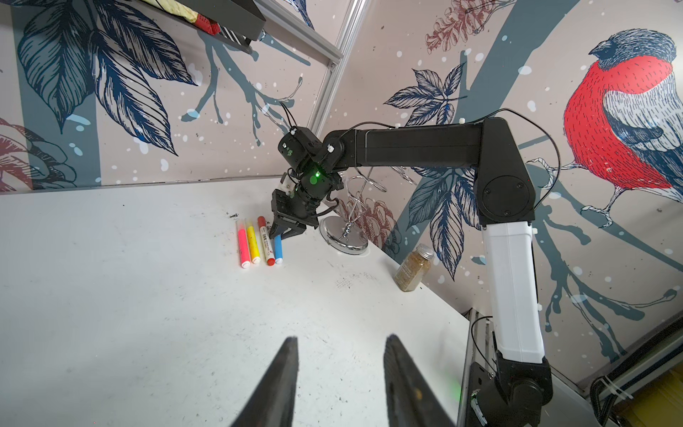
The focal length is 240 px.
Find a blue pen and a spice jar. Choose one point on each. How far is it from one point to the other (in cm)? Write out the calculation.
Blue pen: at (278, 237), depth ≈ 52.5 cm
Spice jar: at (416, 264), depth ≈ 59.0 cm
Offset in the image plane ≈ 32.9 cm
Depth offset = 59.0 - 52.5 = 6.5 cm
Distance = sqrt(offset in the image plane^2 + depth offset^2) = sqrt(32.9^2 + 6.5^2) = 33.5 cm
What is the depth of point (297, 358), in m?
0.09
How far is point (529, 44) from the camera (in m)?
0.53
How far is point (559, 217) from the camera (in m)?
0.56
